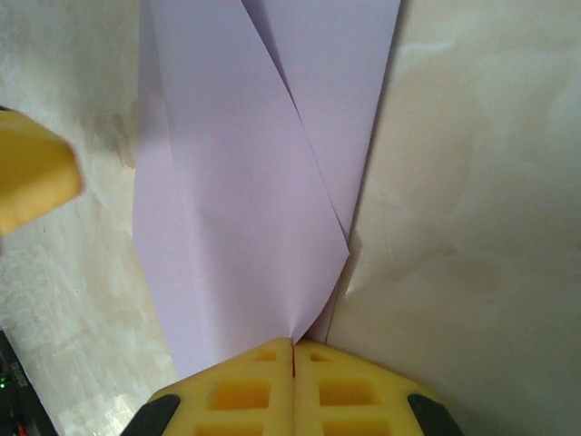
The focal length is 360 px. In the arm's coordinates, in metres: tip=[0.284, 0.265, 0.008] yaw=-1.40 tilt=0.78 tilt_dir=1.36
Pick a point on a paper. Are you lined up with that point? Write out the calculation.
Paper: at (236, 182)
Going straight down, the gripper lands at: (295, 355)
Error right in the image ~ -0.020 m
Error up in the image ~ 0.045 m
Image right, in the arm's axes = (cos(yaw), sin(yaw)) = (cos(-1.40), sin(-1.40)) = (0.170, -0.985)
Image up, in the arm's axes = (-sin(yaw), cos(yaw)) = (0.985, 0.170)
Move = error right * image right + error up * image up = -0.020 * (0.170, -0.985) + 0.045 * (0.985, 0.170) = (0.041, 0.027) m
New position = tip + move = (0.284, 0.265) + (0.041, 0.027) = (0.325, 0.292) m
Distance to move = sqrt(0.041**2 + 0.027**2) = 0.049 m
Lined up (within 0.02 m)? 0.049 >= 0.02, so no
